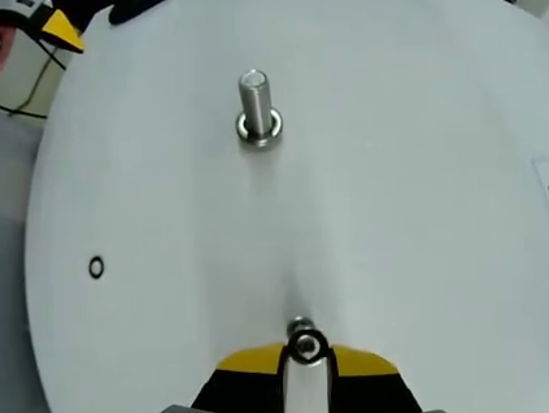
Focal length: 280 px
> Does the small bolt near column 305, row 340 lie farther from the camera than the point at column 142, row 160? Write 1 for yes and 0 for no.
0
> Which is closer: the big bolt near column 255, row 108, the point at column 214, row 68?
the big bolt near column 255, row 108
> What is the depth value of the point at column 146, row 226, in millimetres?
201 millimetres
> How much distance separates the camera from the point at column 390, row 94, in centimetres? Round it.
23 centimetres
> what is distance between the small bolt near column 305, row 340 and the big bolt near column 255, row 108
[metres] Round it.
0.14 metres
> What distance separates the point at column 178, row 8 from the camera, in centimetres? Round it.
30 centimetres
